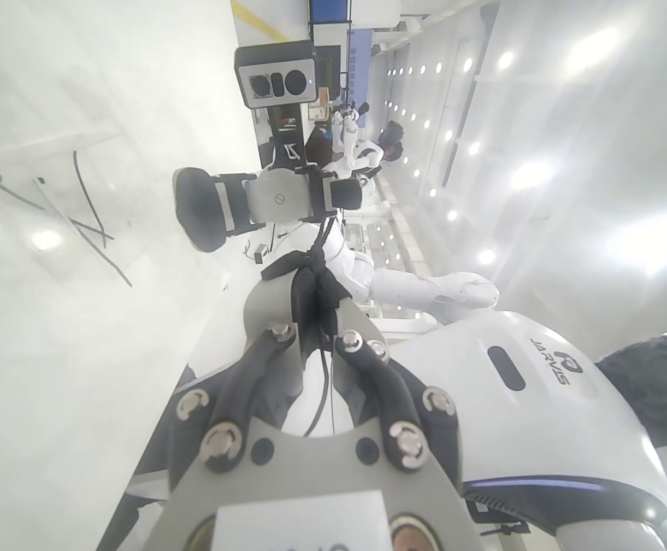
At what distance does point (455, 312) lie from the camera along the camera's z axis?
540 mm

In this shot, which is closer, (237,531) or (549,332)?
(237,531)

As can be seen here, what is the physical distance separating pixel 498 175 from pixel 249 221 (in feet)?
17.61

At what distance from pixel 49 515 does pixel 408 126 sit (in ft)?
24.07

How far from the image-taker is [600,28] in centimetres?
307.3

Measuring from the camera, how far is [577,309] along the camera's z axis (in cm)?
348.5

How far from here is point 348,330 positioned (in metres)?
0.10

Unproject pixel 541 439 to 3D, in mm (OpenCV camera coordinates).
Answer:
(254, 201, 312)

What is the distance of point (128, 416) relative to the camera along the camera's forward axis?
0.836ft

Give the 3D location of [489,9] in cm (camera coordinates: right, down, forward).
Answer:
(263.6, -452.0, 431.5)

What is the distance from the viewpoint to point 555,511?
12.21 inches

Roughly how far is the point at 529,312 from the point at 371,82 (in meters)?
5.94

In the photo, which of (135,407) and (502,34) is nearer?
(135,407)

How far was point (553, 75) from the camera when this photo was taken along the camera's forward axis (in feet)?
11.59

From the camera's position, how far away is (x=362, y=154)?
226.9cm

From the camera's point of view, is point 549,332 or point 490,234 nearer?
point 549,332

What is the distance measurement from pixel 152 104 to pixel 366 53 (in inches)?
265.66

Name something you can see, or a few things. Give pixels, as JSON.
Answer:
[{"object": "thin black tie", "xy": [330, 384]}]
